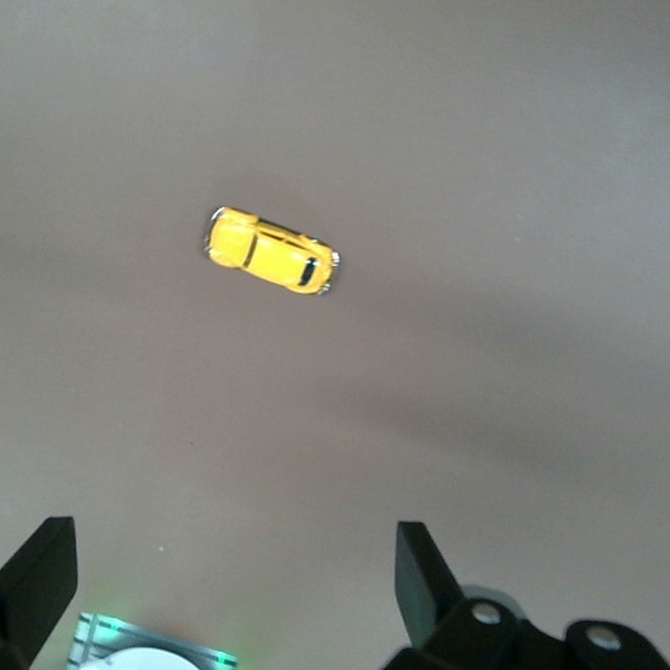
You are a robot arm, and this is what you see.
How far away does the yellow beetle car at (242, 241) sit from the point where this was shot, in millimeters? 446 millimeters
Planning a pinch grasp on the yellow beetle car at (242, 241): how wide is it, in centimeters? 5 centimeters
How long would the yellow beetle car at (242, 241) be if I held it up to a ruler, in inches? 4 inches
